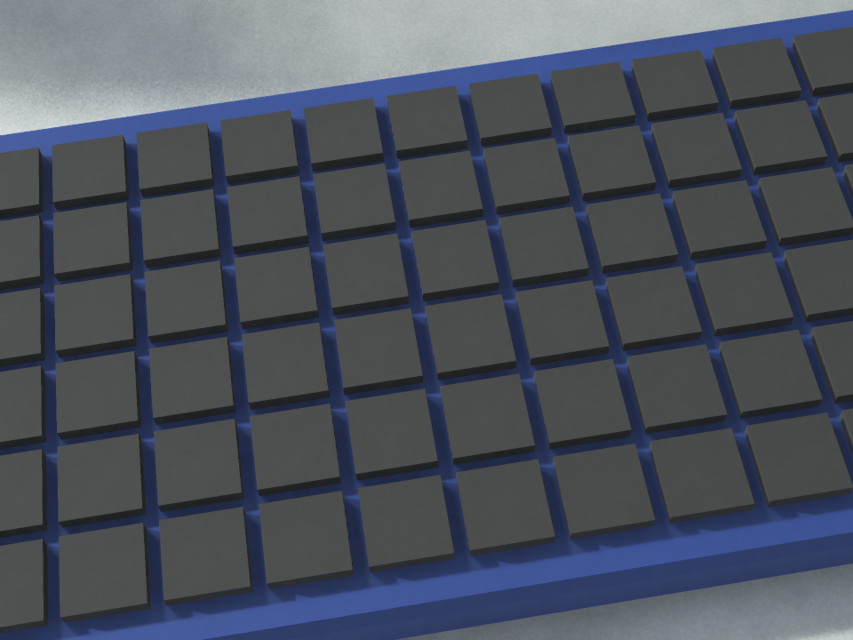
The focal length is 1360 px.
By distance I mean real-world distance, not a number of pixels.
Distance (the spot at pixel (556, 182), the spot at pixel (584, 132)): 18 mm.
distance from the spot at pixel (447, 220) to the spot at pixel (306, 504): 72 mm.
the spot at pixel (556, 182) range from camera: 295 mm.
